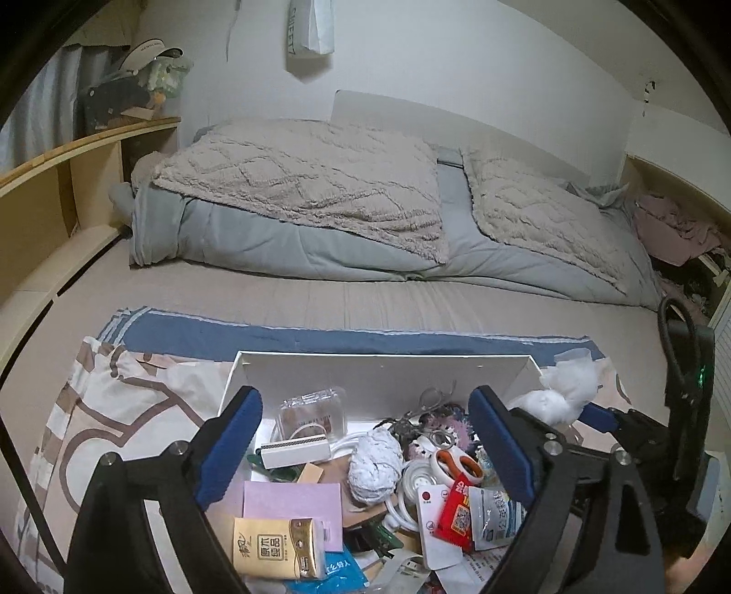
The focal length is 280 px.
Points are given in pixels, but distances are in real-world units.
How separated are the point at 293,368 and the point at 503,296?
1.838ft

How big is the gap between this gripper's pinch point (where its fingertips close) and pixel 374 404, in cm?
15.8

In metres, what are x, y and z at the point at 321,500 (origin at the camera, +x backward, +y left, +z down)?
(-0.198, 0.035, 0.158)

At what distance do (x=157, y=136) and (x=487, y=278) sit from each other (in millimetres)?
1188

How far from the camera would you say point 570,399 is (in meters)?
0.16

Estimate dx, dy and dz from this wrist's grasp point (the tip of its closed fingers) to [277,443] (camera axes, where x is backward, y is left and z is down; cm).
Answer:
(-10.5, 8.0, 8.8)

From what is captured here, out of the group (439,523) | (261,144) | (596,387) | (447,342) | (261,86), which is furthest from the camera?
(261,86)

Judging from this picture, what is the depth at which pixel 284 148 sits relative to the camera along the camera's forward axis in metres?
0.56

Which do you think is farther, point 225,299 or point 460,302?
point 460,302

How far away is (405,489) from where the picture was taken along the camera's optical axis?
213 mm

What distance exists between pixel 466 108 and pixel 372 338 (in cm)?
88.2

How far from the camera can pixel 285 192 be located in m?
0.53

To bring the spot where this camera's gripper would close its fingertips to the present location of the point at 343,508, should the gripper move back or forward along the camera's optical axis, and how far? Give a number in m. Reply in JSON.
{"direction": "forward", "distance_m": 0.074}

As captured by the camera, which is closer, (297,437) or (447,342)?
(297,437)

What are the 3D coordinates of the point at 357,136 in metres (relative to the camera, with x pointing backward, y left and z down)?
(-0.673, 0.014, -0.493)

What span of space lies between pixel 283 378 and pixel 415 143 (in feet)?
2.50

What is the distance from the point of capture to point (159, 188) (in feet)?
1.40

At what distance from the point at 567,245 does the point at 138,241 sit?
1079 millimetres

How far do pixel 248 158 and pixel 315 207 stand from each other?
192 millimetres

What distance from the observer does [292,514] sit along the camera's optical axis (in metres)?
0.19

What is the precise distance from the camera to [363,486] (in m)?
0.20

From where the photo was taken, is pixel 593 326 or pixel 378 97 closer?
pixel 593 326

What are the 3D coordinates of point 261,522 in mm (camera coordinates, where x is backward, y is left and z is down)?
(-167, 81, 166)

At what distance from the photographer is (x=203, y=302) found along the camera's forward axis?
439mm

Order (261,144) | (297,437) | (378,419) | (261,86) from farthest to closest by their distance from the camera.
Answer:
(261,86)
(261,144)
(378,419)
(297,437)

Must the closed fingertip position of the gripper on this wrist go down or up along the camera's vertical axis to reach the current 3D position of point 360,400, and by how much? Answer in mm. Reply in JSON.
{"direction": "down", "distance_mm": 53}

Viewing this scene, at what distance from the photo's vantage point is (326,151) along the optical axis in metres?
0.61
